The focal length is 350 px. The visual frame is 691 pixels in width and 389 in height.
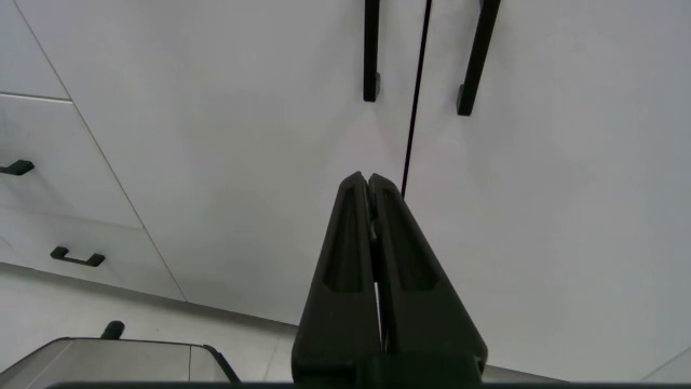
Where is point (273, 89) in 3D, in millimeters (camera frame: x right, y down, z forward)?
(-67, -98, 322)

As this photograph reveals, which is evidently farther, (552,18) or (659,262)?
(659,262)

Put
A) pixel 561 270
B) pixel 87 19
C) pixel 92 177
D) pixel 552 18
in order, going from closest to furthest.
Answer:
pixel 552 18, pixel 87 19, pixel 561 270, pixel 92 177

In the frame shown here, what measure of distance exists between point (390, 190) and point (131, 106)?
374mm

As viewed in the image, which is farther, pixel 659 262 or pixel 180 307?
pixel 180 307

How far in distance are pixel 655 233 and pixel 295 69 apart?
376 millimetres

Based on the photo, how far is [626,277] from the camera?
0.382 meters

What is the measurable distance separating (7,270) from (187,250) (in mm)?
657

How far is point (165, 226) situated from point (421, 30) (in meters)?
0.443

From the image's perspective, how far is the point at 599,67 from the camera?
252mm

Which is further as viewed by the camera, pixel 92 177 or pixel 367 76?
pixel 92 177

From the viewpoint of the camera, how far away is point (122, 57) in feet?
1.103

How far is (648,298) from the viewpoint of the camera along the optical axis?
15.67 inches

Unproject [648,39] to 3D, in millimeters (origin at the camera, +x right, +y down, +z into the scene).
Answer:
(204, -106, 235)

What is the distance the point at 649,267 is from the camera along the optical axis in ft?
1.204

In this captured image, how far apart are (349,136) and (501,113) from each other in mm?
135

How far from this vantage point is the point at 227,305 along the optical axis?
638 millimetres

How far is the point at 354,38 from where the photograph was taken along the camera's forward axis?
0.276m

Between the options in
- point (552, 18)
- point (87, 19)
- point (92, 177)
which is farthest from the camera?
point (92, 177)

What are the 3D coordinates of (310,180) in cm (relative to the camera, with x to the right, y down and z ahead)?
(-3.9, -1.6, 38.8)

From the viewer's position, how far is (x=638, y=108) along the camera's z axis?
26.6 cm

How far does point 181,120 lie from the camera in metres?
0.372
